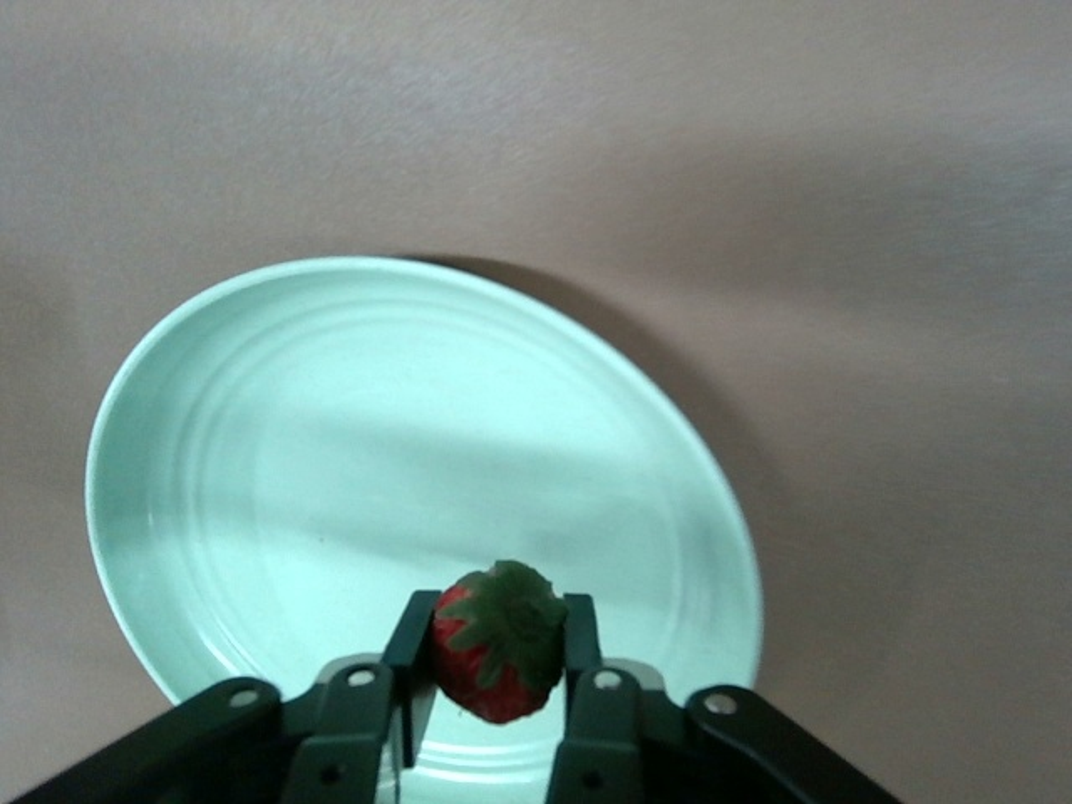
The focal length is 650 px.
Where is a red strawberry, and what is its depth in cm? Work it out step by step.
Location: (496, 627)
Edges: (499, 561), (499, 722)
Size in the image = 722 - 561 = 161 px
True size ~ 3.3 cm
Depth = focal length * true size / size in the image = 650 * 3.3 / 161 = 13.3 cm
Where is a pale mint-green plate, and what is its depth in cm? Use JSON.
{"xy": [340, 434], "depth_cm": 19.5}
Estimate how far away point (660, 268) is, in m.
0.163
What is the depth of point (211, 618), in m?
0.219
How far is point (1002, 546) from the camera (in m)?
0.173
